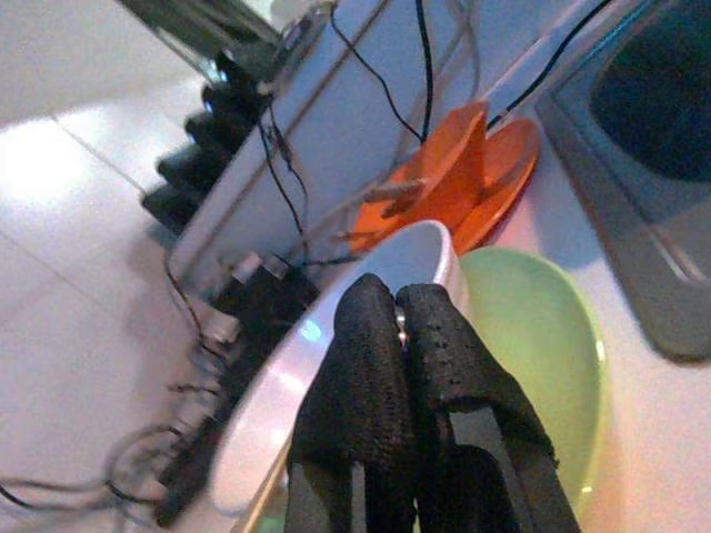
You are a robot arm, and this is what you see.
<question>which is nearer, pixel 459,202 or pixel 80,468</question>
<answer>Pixel 459,202</answer>
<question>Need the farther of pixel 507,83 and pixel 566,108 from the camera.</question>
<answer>Pixel 507,83</answer>
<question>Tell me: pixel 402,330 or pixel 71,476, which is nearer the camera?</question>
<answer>Pixel 402,330</answer>
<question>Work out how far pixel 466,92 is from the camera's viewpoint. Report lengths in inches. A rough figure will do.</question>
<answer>22 inches</answer>
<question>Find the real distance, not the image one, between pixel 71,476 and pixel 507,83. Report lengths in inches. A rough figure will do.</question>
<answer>29 inches</answer>
